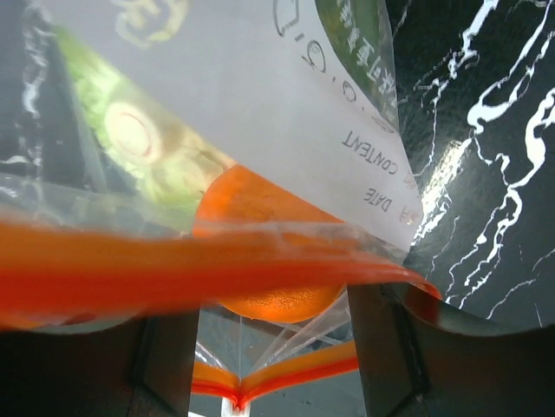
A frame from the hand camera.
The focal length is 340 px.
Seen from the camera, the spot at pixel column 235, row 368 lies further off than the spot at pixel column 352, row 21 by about 109 millimetres.
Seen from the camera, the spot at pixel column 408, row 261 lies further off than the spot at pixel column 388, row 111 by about 40 millimetres.
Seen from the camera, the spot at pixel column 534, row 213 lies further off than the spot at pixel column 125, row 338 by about 176 millimetres.
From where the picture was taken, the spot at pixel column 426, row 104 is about 220 millimetres away.
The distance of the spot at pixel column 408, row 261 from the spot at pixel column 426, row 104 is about 116 millimetres.
